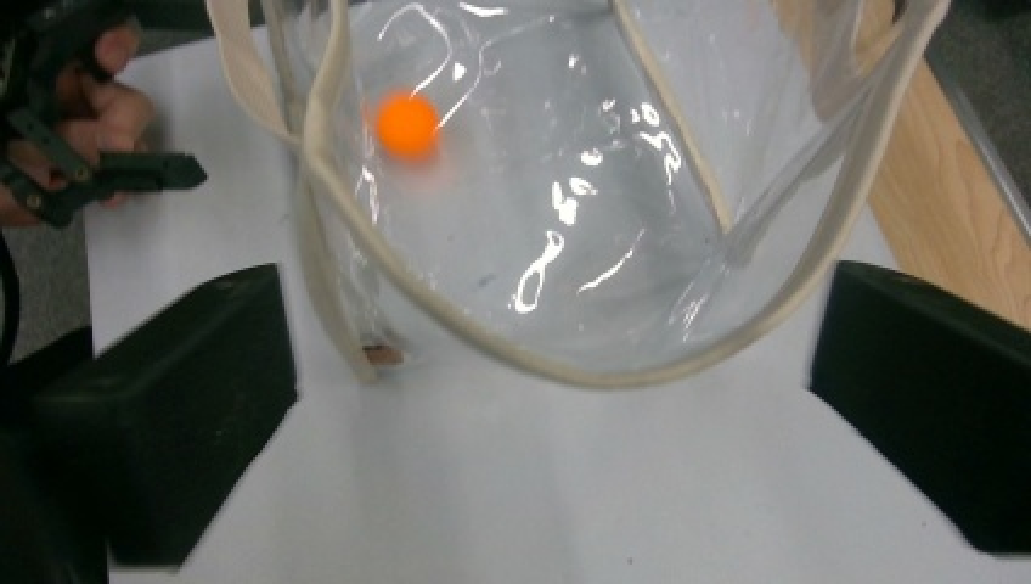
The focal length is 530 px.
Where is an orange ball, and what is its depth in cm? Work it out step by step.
Position in the image: (407, 118)
Endpoints: (406, 93), (406, 159)
Apparent size = 159 - 93 = 66 px
Real size: about 4.2 cm
Depth = focal length * real size / apparent size = 530 * 4.2 / 66 = 33.7 cm
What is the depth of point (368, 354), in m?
0.274
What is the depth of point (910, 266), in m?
0.331
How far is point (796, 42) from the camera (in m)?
0.363
